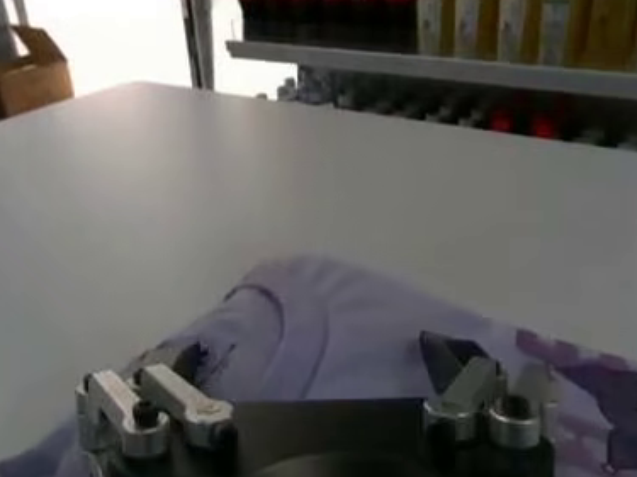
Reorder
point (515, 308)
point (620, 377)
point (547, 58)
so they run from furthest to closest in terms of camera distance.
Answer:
point (547, 58), point (515, 308), point (620, 377)

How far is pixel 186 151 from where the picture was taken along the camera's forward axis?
519 mm

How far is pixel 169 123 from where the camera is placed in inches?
23.21

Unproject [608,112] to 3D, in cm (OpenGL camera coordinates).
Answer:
(55.7, 24.1, -109.3)

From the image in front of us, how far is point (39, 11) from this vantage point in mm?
2622

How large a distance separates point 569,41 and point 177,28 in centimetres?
170.1

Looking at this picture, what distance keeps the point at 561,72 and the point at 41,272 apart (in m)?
0.854

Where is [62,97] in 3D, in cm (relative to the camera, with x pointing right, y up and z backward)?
(-118.5, 65.0, -253.7)

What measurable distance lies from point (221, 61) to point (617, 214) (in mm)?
1965

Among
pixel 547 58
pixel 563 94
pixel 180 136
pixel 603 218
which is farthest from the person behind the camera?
pixel 563 94

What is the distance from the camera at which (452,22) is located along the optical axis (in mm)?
1008

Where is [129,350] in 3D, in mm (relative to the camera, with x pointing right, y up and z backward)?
(-97, -57, -286)

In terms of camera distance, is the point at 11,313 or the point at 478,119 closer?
the point at 11,313

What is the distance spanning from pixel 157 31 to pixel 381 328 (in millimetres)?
2292

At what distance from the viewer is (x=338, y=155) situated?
491 millimetres

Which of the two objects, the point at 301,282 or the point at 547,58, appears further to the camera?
the point at 547,58

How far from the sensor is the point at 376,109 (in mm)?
1255

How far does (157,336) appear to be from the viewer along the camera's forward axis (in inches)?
11.59

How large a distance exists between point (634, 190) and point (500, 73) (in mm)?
625

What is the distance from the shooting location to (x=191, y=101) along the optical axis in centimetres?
65.0

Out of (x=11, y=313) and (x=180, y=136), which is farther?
(x=180, y=136)

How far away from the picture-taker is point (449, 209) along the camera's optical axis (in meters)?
0.397

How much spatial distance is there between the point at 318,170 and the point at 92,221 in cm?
18.1
